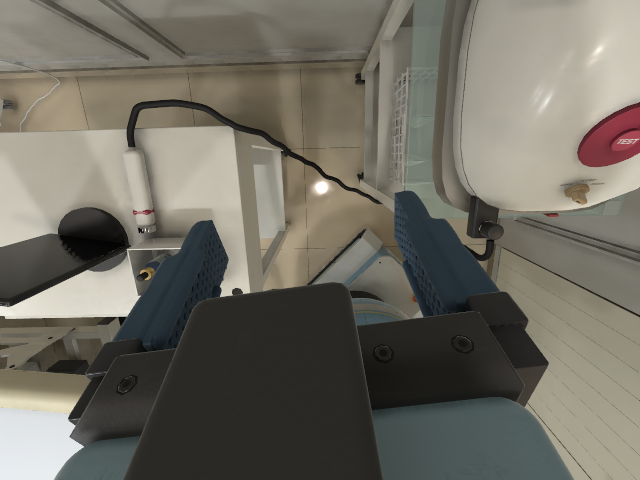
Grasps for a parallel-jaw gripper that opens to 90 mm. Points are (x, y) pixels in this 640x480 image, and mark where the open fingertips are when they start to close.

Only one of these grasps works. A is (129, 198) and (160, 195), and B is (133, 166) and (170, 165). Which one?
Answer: A

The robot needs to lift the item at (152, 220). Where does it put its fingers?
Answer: [[126, 193], [161, 188]]

